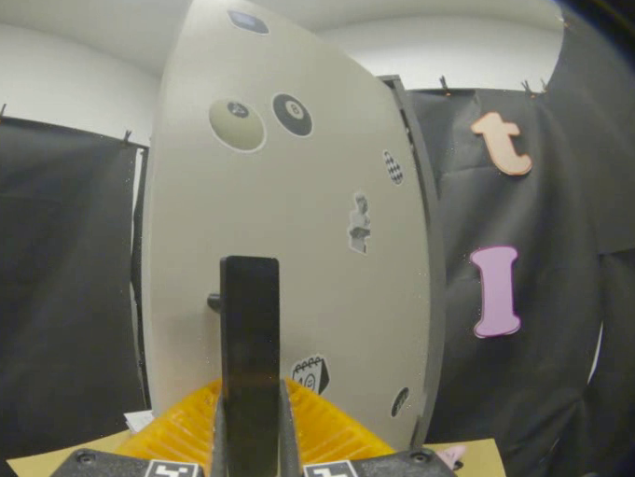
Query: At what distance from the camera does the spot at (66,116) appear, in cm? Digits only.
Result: 102.3
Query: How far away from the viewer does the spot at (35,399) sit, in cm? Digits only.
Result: 53.7
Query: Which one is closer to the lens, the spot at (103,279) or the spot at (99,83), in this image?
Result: spot at (103,279)
